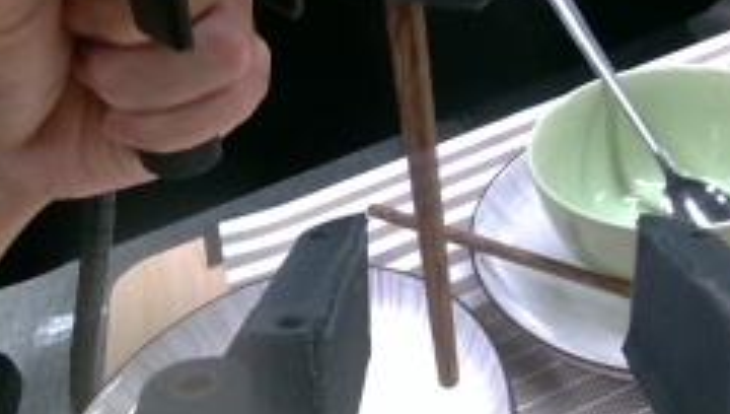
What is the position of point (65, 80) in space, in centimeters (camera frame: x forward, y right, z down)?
(19.5, -8.2, -3.5)

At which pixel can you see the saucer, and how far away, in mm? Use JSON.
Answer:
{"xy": [564, 302], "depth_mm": 299}

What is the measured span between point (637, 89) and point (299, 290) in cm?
27.7

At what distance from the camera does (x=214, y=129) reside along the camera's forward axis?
0.190m

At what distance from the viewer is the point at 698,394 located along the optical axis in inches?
2.95

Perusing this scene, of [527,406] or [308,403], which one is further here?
[527,406]

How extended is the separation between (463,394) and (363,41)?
113.2 cm

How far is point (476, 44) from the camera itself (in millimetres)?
1378

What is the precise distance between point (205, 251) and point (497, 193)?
0.190 metres

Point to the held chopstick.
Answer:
(424, 165)

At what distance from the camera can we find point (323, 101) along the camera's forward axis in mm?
1366

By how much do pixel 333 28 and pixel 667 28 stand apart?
0.821 m

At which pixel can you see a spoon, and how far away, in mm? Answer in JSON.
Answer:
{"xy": [701, 199], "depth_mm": 278}

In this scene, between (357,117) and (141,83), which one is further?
(357,117)

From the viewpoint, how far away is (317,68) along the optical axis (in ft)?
4.316

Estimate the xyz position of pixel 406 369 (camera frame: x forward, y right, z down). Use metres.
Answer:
(0.285, 0.018, 0.071)

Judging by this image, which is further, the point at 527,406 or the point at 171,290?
the point at 171,290

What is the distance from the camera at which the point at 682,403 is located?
0.079 meters

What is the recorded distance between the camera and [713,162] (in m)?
0.299

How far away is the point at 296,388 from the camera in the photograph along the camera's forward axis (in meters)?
0.074
